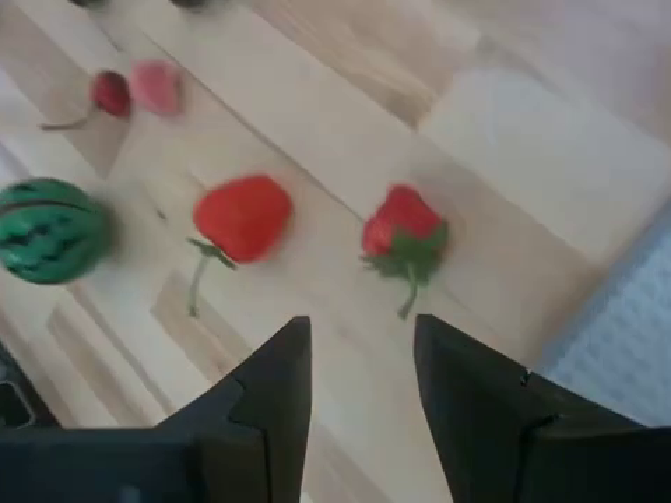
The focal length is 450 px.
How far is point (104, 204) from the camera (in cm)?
28.7
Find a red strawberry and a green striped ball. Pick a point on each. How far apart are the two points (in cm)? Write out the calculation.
Red strawberry: at (109, 91), depth ~ 25.5 cm
Green striped ball: at (46, 221), depth ~ 24.0 cm
Gap across the image ~ 7.9 cm
Depth gap = 25.5 - 24.0 = 1.5 cm
Total distance = sqrt(gap across the image**2 + depth gap**2) = sqrt(7.9**2 + 1.5**2) = 8.0 cm
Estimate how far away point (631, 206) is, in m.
0.156
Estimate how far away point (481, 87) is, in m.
0.175
